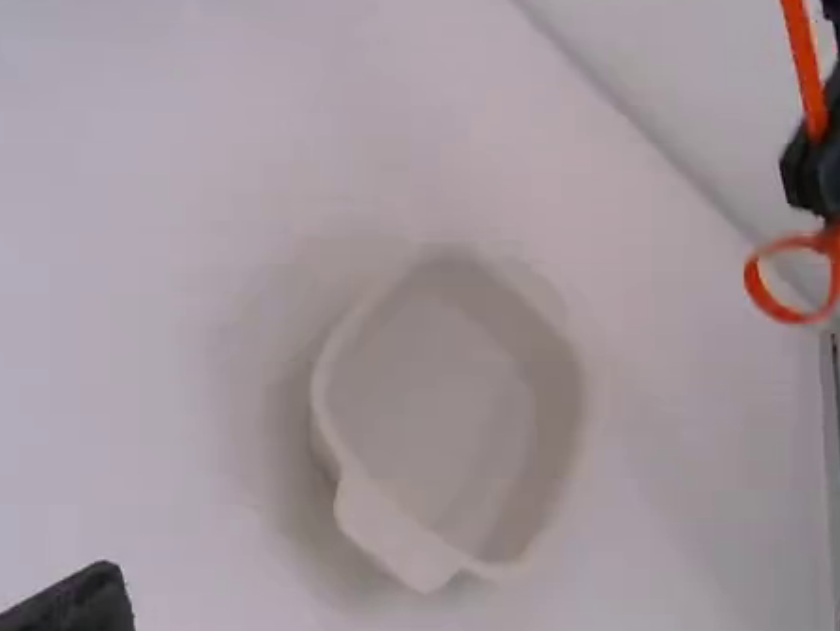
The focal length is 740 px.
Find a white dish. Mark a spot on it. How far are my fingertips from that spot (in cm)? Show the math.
Where the fingertips would meet: at (490, 598), depth ≈ 9.5 cm
White dish: at (447, 420), depth ≈ 40.8 cm
Ahead = object depth − fingertip depth = 40.8 − 9.5 = 31.3 cm
Right of the fingertips ≈ -2.2 cm
Down from the fingertips ≈ 1.5 cm
Distance = √(ahead² + right² + down²) = √(31.3² + (-2.2)² + 1.5²) = 31.4 cm
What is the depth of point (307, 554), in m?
0.315
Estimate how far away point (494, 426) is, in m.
0.429
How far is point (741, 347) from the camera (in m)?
0.721
